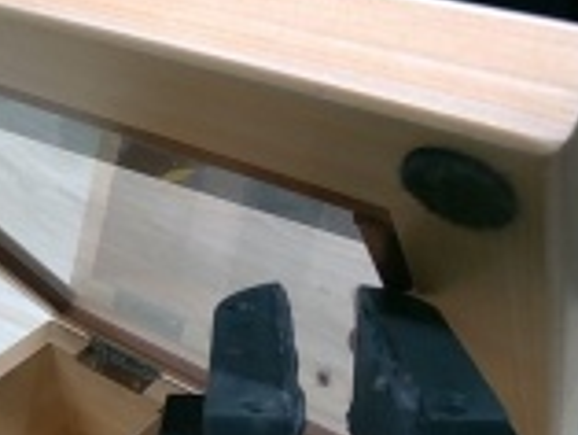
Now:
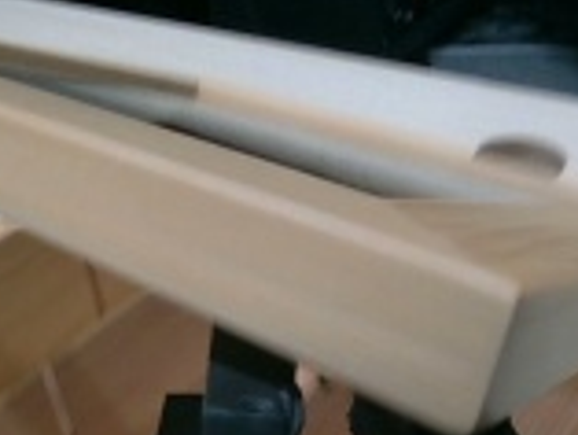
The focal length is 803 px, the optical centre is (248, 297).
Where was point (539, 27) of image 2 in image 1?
hidden
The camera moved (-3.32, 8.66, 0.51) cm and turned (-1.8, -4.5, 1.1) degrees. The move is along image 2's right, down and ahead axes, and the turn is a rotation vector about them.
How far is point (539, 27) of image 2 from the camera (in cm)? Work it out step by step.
Same point in image 1: hidden, so can't triangulate
Depth by eye ≈ 218.9 cm
